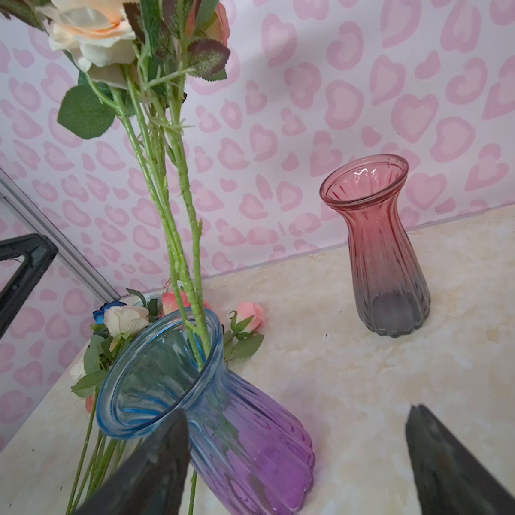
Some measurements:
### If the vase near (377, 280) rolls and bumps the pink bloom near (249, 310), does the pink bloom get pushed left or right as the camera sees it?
Left

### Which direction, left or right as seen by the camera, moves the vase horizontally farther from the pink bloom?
Right

